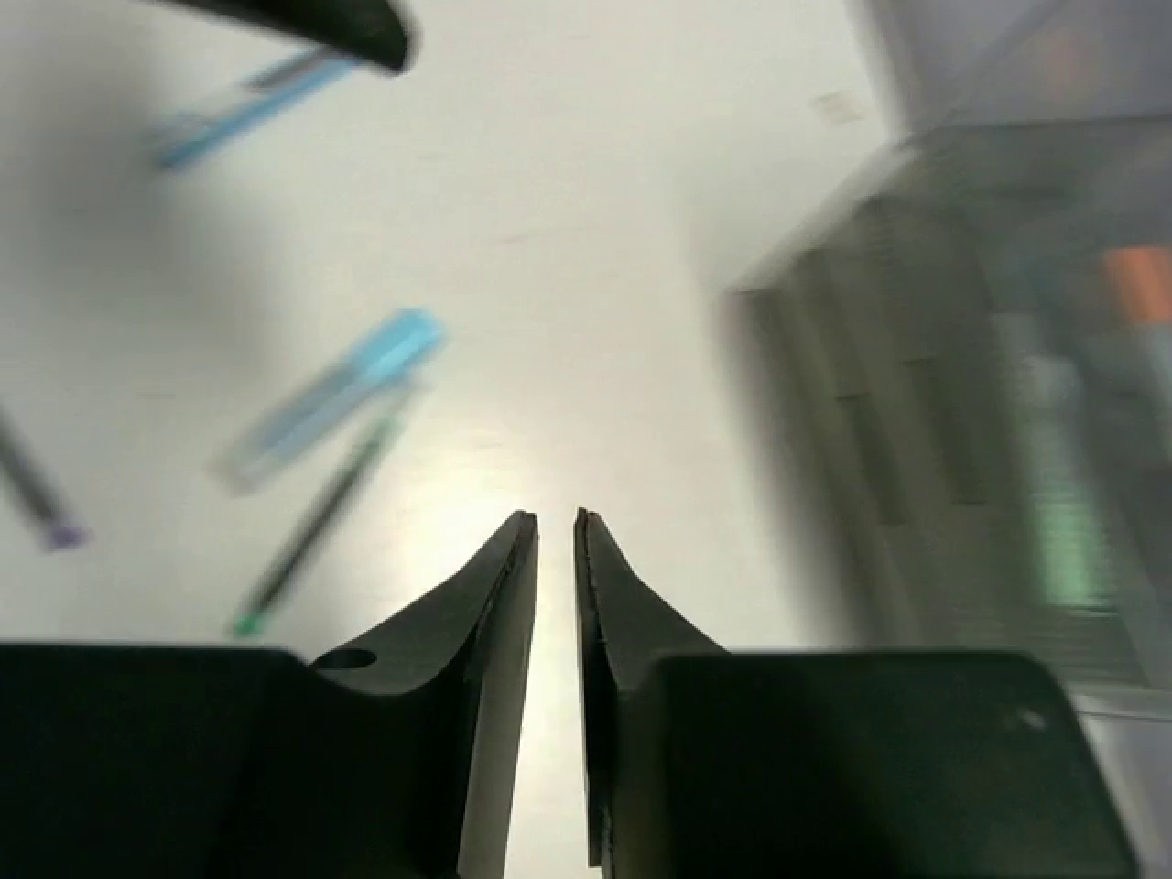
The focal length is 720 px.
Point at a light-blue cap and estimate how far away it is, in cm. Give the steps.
Position in the image: (385, 358)
Opposite edges: (359, 379), (432, 318)
Size in pixels = √((432 - 359)² + (379 - 318)²) = 95 px
Real size ≈ 4.9 cm
Distance = focal length × real size / size in pixels = 720 × 4.9 / 95 = 37.1 cm
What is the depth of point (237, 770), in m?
0.032
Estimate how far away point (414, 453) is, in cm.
34.8
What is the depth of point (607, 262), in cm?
40.7
